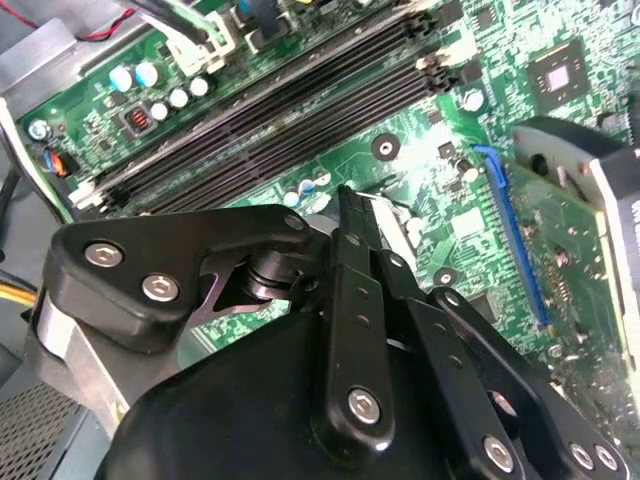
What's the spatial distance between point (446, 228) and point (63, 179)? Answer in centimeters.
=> 17.2
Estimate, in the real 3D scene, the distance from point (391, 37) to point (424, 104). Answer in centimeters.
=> 3.0
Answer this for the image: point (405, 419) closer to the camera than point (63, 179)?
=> Yes.
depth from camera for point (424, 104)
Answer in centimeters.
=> 15.8
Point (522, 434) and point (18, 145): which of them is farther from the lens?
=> point (18, 145)
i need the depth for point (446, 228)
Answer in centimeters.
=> 18.6
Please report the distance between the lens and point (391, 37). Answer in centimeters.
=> 14.1
